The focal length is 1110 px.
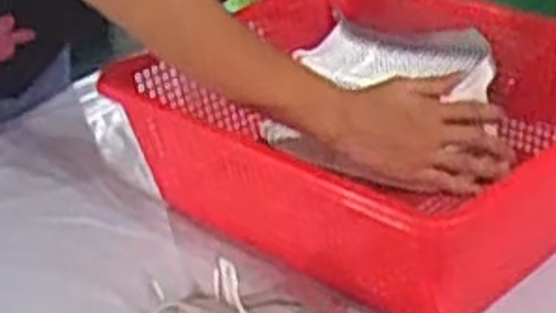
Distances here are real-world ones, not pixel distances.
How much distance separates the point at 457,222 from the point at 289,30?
43.4 centimetres

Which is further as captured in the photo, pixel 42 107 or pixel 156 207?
pixel 42 107

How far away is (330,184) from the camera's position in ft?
2.446

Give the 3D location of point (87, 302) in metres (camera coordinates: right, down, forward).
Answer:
(-0.146, 0.111, 0.854)

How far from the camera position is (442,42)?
0.980m

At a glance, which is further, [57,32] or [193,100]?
[57,32]

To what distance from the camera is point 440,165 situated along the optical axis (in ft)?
3.018

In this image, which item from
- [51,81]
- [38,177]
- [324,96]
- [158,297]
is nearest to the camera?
[158,297]

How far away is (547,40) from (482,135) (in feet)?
0.325

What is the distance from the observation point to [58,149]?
41.61 inches

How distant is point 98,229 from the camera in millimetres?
935

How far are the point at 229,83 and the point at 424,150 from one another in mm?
172

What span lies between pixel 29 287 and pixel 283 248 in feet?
0.667

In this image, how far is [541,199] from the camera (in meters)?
0.776

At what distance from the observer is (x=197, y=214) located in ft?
3.012

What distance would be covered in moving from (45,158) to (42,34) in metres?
0.117

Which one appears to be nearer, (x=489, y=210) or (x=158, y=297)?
(x=489, y=210)

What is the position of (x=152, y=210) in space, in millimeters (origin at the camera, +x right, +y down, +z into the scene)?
(-108, 47, 959)

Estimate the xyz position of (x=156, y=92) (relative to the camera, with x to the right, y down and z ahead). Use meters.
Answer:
(-0.094, -0.049, 0.860)

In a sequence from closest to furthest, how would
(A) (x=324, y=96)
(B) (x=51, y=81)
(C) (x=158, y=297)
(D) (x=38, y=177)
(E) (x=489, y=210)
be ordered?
1. (E) (x=489, y=210)
2. (C) (x=158, y=297)
3. (A) (x=324, y=96)
4. (D) (x=38, y=177)
5. (B) (x=51, y=81)

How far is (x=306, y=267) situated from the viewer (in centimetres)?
82.8

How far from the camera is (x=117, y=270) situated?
89.2 centimetres

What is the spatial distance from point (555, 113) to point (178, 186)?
328 mm
